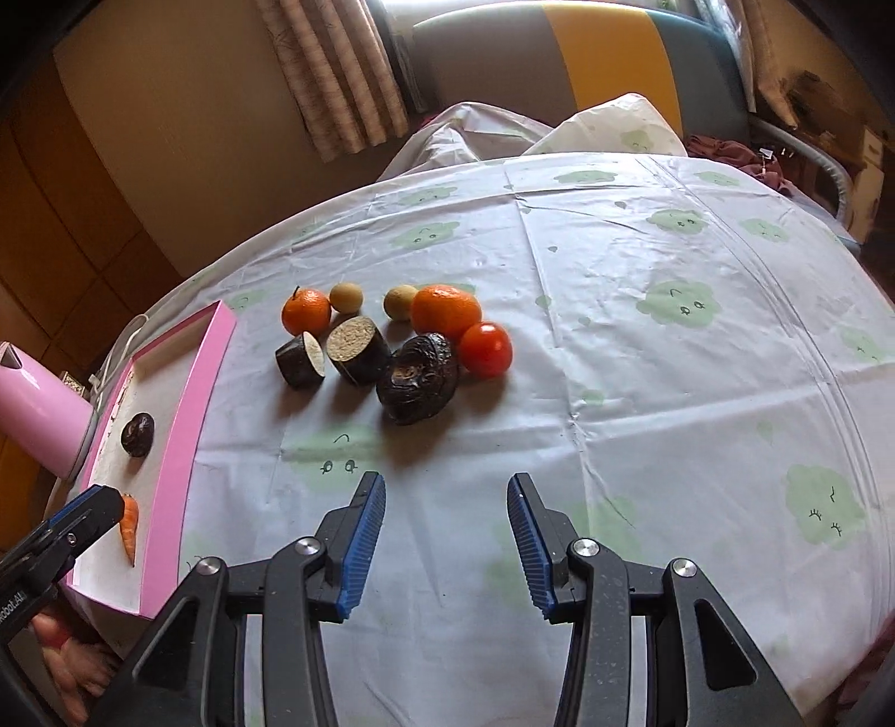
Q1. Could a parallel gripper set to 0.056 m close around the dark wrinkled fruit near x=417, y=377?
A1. Yes

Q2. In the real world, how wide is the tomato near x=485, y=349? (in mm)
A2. Probably around 28 mm.

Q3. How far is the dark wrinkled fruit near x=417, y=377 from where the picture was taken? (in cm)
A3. It's roughly 16.3 cm from the lens.

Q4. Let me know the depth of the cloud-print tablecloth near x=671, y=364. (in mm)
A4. Depth: 155 mm.

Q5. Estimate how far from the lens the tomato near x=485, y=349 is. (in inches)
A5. Looks like 6.6 in.

